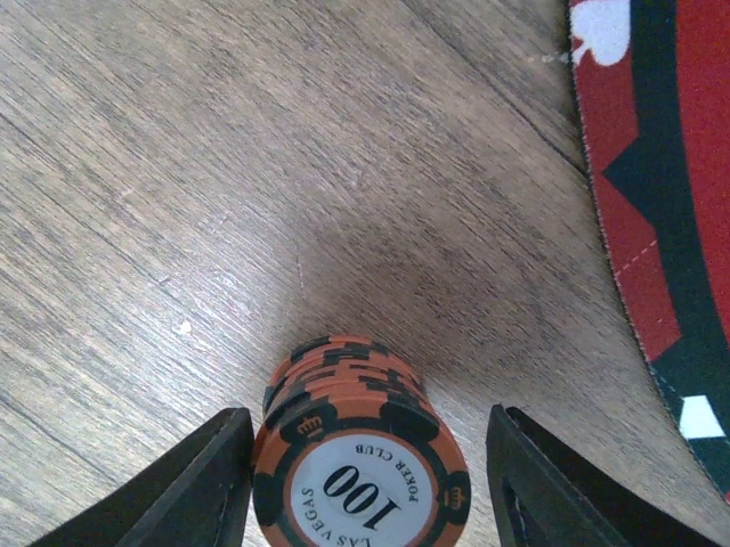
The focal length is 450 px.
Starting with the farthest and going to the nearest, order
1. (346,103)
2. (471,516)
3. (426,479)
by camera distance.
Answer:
1. (471,516)
2. (346,103)
3. (426,479)

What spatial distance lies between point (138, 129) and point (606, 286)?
0.115m

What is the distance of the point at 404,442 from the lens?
0.077m

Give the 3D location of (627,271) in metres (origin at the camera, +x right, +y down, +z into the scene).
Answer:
(0.061, 0.000, 0.102)

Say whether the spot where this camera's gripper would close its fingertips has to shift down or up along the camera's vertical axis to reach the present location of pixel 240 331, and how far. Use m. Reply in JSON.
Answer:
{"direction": "up", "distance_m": 0.020}

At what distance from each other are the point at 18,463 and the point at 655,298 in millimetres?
168

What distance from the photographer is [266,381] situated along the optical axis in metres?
0.112

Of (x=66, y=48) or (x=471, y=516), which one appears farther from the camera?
(x=471, y=516)

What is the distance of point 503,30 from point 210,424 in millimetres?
100

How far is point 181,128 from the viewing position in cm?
10.0

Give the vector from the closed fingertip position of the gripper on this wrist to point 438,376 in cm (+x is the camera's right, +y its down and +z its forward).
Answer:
(1.7, -0.9, 1.6)

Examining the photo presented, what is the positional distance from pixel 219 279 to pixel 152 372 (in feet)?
0.100

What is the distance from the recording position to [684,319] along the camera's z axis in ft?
0.341

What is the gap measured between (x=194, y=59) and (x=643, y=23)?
9.6 cm

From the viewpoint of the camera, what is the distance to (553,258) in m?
0.104

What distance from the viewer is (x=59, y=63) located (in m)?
0.098

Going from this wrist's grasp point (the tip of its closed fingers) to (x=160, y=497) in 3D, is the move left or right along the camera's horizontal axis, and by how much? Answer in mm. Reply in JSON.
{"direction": "left", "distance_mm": 28}

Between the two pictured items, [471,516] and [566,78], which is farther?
[471,516]

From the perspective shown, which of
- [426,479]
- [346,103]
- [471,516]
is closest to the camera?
[426,479]

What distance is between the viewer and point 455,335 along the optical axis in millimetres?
109

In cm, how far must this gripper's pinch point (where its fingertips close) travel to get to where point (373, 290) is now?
3.3

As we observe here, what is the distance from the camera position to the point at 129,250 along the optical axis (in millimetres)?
106

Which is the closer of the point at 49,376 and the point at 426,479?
the point at 426,479

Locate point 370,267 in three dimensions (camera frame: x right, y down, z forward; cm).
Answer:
(0.2, -0.1, 10.6)

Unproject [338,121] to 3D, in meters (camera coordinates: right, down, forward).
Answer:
(-0.005, -0.034, 0.099)

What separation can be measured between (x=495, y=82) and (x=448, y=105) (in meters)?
0.011

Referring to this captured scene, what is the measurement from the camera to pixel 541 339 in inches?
4.27
